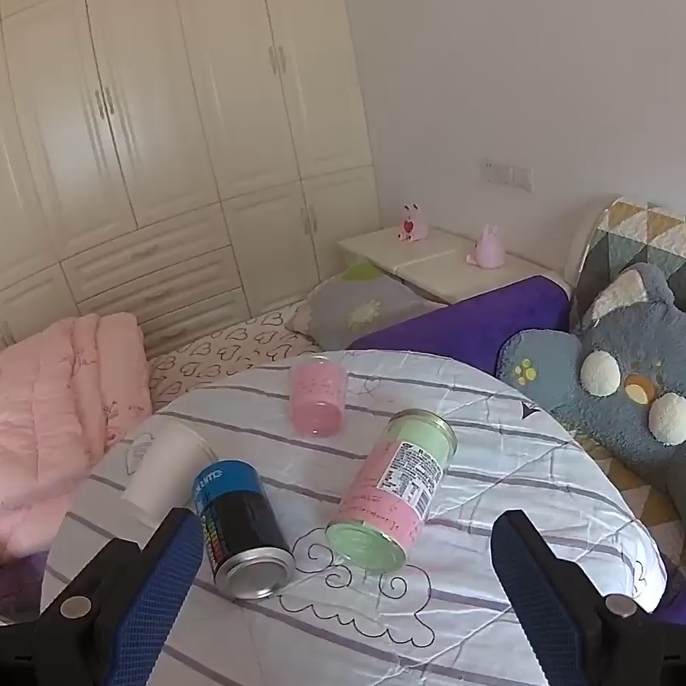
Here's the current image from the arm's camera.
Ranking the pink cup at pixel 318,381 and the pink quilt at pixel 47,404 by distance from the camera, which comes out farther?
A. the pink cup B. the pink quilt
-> B.
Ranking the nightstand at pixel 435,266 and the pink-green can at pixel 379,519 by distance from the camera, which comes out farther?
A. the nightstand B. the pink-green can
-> A.
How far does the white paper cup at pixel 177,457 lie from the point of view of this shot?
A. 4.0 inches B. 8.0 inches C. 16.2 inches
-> C.
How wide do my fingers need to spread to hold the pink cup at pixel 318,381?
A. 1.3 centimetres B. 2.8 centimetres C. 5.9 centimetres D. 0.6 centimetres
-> C.
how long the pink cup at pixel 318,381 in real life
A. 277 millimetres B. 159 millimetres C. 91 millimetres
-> C.
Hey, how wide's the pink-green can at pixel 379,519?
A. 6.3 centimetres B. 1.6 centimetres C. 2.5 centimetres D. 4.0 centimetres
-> A.
